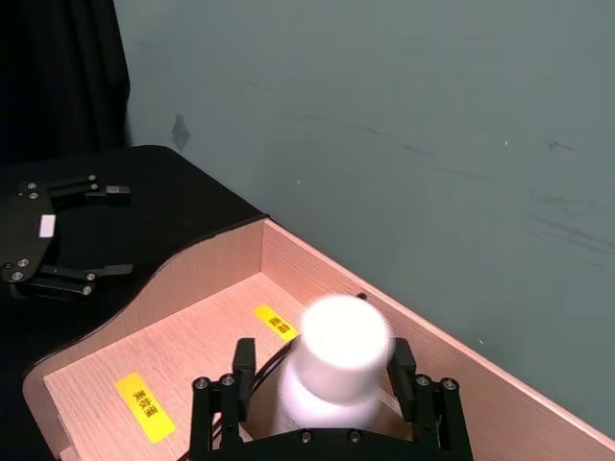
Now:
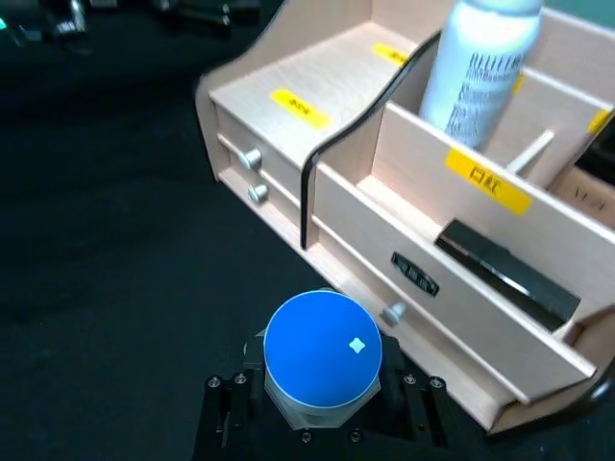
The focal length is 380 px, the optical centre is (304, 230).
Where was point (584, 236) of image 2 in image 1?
out of view
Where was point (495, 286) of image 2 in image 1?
out of view
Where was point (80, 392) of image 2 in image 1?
out of view
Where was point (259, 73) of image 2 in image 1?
[117, 346]
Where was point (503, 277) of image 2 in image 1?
out of view
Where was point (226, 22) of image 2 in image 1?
[86, 292]
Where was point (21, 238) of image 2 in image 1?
out of view
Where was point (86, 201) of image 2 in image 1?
out of view
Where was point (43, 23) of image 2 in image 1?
out of view
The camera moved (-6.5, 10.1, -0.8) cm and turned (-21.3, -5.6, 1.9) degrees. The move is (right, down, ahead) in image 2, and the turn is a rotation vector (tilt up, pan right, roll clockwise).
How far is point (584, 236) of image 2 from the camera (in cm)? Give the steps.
Same point in image 1: out of view, so can't triangulate
Estimated depth ≈ 17.6 cm
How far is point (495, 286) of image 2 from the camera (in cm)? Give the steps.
Same point in image 1: out of view, so can't triangulate
Estimated depth ≈ 20.6 cm
